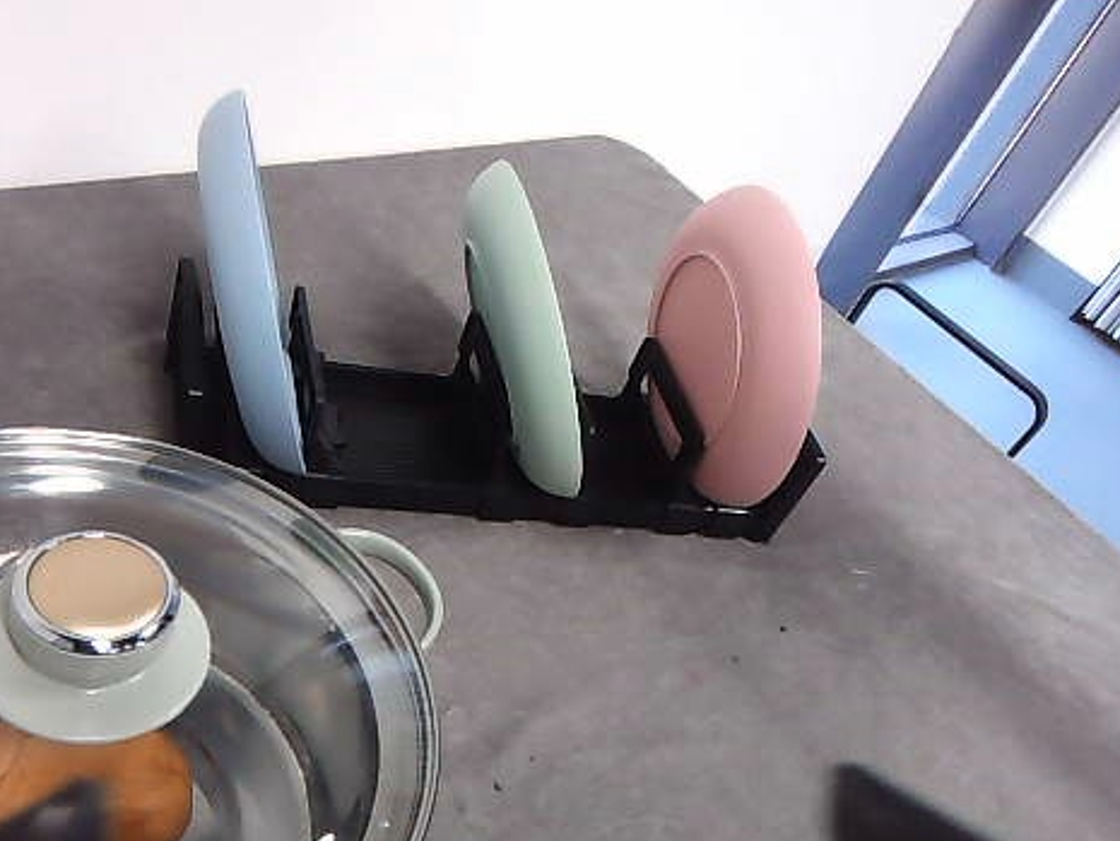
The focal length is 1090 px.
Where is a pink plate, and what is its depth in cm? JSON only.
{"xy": [733, 307], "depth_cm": 63.8}
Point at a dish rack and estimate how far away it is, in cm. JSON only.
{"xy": [396, 439], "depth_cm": 70.1}
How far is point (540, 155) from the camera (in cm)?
108.3
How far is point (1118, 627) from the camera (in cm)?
83.0
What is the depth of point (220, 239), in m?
0.503
